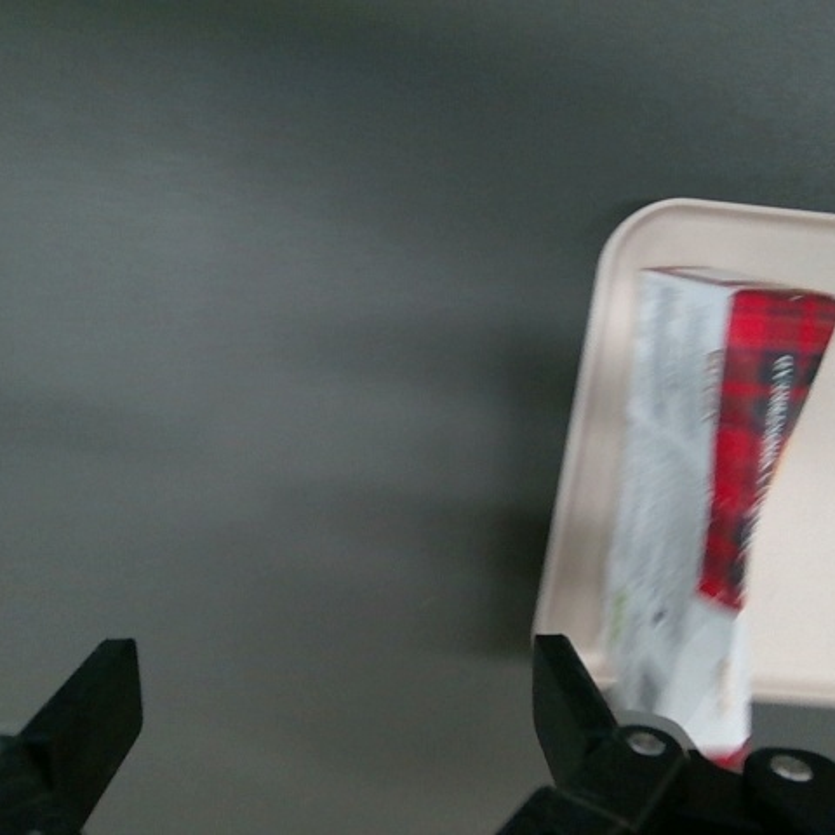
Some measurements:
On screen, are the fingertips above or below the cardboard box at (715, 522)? below
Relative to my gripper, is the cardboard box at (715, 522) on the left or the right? right
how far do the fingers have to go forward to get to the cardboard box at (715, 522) 9.0 cm
